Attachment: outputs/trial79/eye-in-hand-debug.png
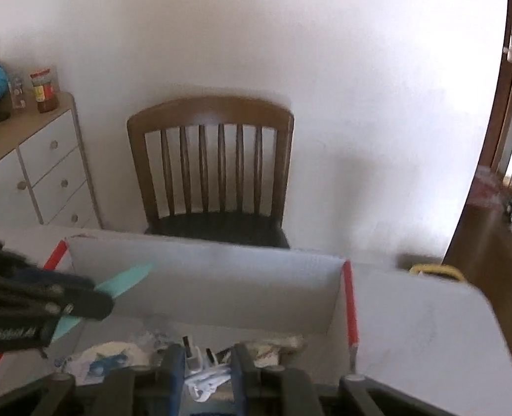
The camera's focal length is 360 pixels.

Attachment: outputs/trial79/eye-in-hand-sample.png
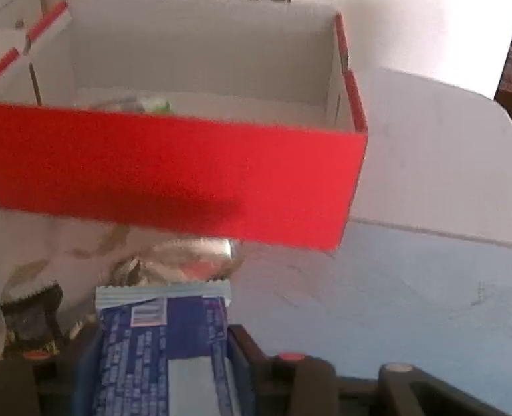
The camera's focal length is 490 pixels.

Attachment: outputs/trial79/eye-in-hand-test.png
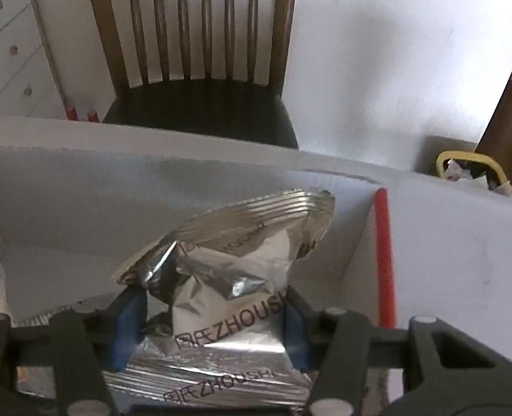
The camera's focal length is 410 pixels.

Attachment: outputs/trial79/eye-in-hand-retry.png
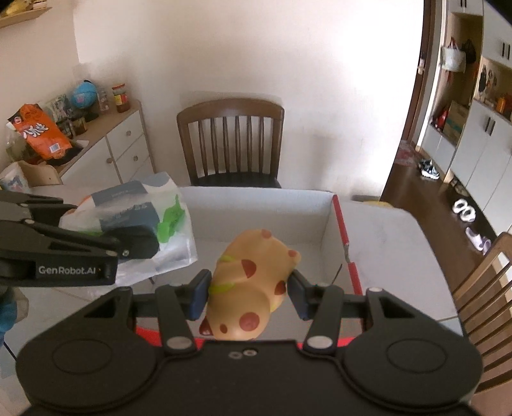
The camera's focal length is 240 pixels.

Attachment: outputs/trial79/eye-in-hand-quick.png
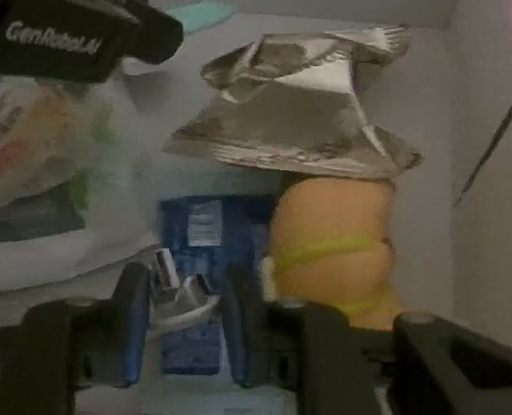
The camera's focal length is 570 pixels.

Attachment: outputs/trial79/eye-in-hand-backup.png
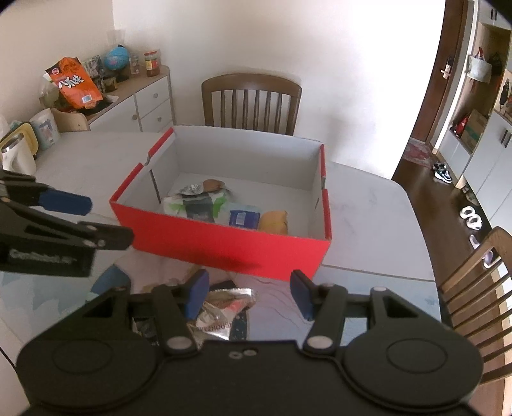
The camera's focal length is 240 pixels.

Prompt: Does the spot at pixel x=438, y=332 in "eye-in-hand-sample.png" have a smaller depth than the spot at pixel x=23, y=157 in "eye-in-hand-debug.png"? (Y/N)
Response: Y

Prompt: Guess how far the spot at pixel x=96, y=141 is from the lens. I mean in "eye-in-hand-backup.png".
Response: 59cm

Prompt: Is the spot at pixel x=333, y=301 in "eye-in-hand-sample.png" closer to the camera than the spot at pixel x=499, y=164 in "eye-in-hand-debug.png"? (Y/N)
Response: Y

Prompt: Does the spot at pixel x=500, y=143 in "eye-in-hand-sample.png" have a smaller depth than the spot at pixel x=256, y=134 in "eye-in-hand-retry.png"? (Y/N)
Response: Y

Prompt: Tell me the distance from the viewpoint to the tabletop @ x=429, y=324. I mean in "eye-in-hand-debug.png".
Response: 40cm

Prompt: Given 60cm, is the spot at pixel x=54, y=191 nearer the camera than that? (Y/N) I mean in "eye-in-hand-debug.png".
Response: N

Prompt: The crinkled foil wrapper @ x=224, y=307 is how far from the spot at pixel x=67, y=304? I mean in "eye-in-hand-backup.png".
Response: 26cm

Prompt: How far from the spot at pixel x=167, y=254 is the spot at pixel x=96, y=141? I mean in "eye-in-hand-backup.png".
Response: 52cm

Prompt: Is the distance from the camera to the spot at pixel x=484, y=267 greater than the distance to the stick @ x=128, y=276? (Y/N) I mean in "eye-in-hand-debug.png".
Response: Y

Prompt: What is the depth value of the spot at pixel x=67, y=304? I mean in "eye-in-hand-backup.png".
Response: 27cm

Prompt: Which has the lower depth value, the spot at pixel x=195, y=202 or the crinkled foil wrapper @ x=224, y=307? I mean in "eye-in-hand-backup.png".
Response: The crinkled foil wrapper @ x=224, y=307

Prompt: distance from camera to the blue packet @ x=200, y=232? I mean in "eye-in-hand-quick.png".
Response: 22cm

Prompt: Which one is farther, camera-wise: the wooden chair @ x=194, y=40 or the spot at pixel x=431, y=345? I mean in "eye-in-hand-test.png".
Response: The wooden chair @ x=194, y=40

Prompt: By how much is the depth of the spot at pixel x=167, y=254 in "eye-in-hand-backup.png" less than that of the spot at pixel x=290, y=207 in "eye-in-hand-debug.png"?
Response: 87cm

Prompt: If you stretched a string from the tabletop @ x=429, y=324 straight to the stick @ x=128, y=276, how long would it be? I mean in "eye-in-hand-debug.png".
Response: 35cm

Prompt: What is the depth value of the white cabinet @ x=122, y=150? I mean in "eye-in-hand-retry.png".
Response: 90cm

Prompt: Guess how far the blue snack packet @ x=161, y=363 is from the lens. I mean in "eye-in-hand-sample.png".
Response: 12cm

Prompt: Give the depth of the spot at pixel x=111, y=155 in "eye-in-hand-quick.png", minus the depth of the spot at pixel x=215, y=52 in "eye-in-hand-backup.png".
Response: -72cm

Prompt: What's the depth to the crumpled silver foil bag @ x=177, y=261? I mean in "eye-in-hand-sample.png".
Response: 29cm

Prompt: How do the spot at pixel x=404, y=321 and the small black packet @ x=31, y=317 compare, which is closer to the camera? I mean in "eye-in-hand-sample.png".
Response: The small black packet @ x=31, y=317

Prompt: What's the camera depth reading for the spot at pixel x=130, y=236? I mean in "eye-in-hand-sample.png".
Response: 37cm

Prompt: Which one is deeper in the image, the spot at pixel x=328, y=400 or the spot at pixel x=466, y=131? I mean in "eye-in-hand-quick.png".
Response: The spot at pixel x=466, y=131

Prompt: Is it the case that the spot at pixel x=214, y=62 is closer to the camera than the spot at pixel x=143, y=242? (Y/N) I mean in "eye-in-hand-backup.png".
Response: N

